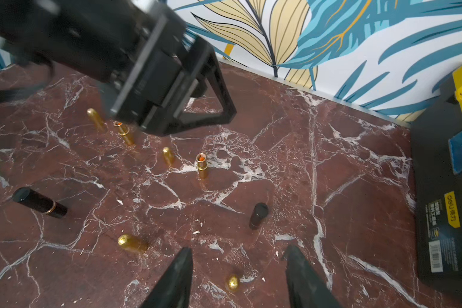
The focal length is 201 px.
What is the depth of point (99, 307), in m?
0.274
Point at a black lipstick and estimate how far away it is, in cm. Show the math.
Position in the image: (40, 203)
Edge pixels: (15, 191), (66, 213)
Size in the image = √((66 - 15)² + (213 - 191)²) = 56 px
Actual size ≈ 8.0 cm
Depth = focal length × actual size / size in the image = 201 × 8.0 / 56 = 28.7 cm
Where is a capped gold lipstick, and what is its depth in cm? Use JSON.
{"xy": [233, 282], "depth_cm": 24.0}
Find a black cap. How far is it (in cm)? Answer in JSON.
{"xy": [258, 216], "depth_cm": 27.8}
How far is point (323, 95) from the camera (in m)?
0.533
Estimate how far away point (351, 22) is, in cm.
41.3
